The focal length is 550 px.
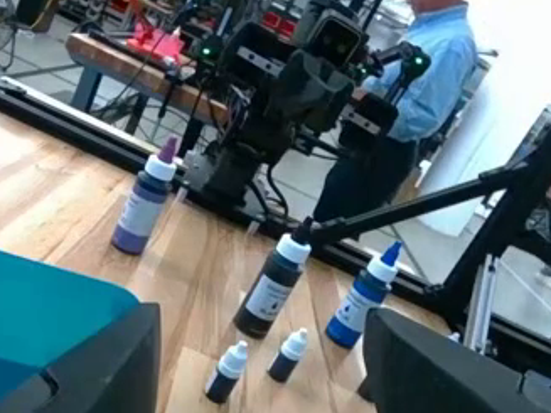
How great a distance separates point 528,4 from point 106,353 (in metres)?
5.307

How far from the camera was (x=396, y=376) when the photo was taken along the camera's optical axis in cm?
9.2

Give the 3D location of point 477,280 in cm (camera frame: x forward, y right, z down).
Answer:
(78.1, 27.8, 10.4)

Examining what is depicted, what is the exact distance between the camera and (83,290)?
31.1cm

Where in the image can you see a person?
(432, 32)

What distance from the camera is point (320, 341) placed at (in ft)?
1.810

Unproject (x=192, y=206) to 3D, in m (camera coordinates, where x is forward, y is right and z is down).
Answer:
(0.730, -0.112, 0.001)

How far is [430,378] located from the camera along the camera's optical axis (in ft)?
0.270

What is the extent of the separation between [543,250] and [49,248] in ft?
2.405

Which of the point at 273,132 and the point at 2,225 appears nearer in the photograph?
the point at 2,225

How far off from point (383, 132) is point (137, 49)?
171.7 centimetres

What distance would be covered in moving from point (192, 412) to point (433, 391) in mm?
307

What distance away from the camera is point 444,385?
0.259 feet

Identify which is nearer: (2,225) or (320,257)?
(2,225)

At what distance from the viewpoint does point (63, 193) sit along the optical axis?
0.576 meters

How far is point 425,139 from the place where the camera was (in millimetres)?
2103

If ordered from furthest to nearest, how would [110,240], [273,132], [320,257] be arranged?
1. [320,257]
2. [273,132]
3. [110,240]

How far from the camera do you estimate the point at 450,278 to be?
31.95 inches
